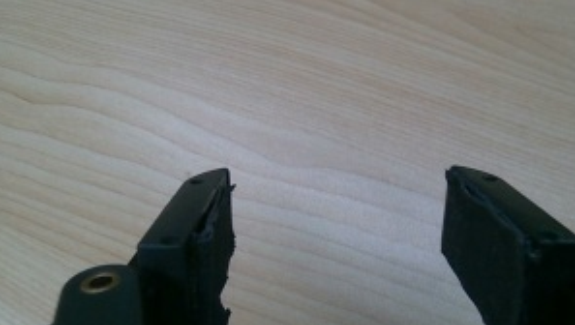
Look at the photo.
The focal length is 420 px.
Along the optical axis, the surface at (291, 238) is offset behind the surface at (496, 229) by 89 millimeters.
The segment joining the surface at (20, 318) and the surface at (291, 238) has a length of 104 millimeters.
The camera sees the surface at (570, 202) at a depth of 160 millimeters.
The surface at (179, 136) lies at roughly 193 millimeters from the camera.
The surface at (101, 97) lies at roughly 208 millimeters from the camera.
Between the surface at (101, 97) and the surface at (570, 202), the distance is 212 millimeters.
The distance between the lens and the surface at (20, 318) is 158 millimeters.
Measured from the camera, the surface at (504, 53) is 200 millimeters away.
